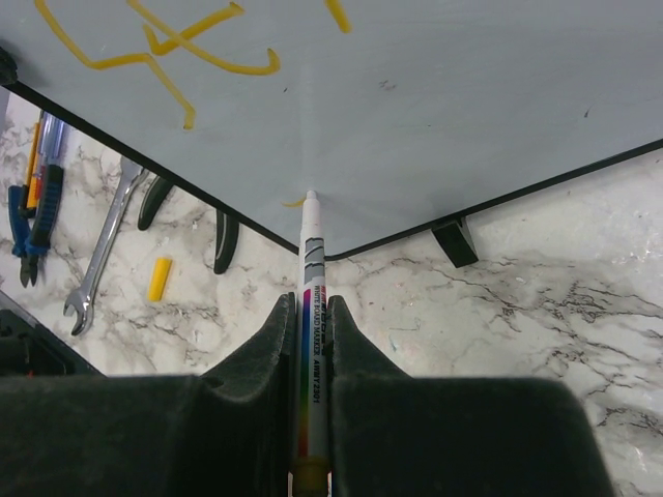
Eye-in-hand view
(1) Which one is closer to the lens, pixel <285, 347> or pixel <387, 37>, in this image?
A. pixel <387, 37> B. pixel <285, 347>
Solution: B.
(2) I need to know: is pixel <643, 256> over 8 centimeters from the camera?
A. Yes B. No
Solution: A.
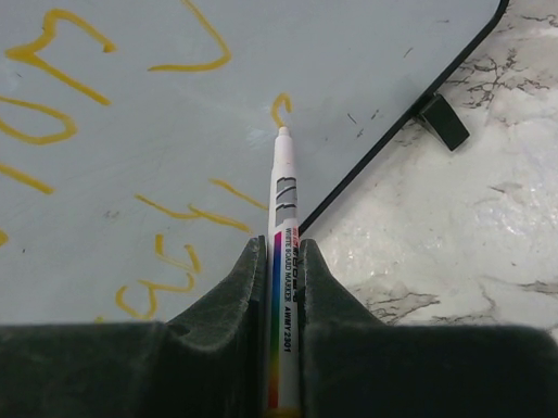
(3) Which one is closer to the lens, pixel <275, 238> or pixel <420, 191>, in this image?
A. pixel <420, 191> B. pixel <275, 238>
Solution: B.
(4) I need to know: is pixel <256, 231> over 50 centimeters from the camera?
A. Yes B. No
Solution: B.
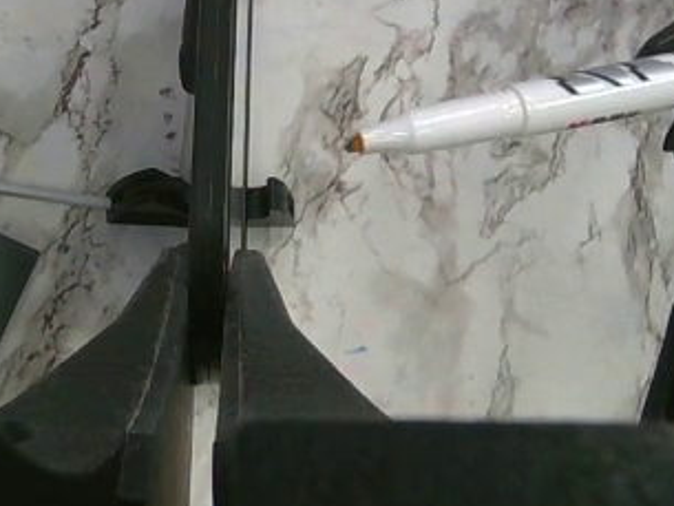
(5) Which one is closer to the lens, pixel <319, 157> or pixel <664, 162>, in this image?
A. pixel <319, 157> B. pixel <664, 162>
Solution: A.
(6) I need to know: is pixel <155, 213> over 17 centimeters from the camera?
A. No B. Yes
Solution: B.
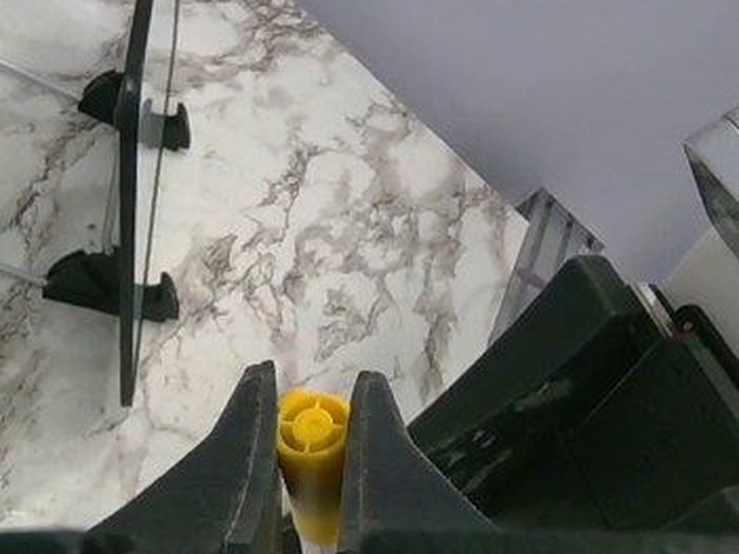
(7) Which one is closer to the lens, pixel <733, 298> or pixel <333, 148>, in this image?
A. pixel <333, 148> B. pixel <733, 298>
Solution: B.
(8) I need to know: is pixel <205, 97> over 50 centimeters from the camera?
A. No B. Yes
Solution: B.
